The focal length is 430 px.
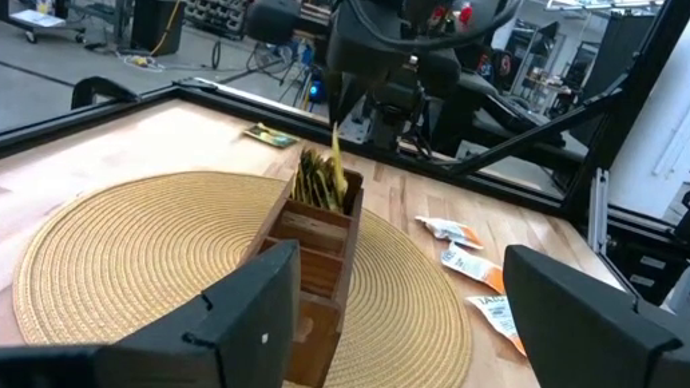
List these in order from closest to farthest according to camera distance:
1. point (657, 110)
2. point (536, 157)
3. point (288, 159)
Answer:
point (288, 159) < point (536, 157) < point (657, 110)

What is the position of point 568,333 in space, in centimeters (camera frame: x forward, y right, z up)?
(7.8, 4.2, -2.6)

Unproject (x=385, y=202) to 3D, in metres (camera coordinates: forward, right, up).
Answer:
(0.617, 0.059, -0.012)

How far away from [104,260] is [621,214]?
0.85 m

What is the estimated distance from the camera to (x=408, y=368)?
1.106ft

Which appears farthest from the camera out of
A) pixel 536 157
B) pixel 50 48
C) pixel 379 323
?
pixel 50 48

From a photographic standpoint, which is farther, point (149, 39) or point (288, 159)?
point (149, 39)

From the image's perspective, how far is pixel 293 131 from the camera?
0.77 meters

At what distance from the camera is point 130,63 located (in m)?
3.71

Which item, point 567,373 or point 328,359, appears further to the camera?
point 328,359

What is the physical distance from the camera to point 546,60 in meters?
3.93

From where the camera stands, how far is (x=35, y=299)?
300 millimetres

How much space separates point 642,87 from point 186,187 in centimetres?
73.1

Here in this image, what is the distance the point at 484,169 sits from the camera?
85.9 centimetres

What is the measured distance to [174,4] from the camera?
12.589 feet

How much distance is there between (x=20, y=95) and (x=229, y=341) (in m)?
3.22

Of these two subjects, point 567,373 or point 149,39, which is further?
point 149,39

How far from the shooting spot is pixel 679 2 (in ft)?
2.09

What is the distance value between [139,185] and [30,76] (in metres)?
3.14

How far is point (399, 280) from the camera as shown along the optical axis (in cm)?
44.5

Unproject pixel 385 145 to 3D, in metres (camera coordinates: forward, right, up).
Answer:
(0.775, 0.074, 0.088)

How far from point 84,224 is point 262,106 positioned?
458mm

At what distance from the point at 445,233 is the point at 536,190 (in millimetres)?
358
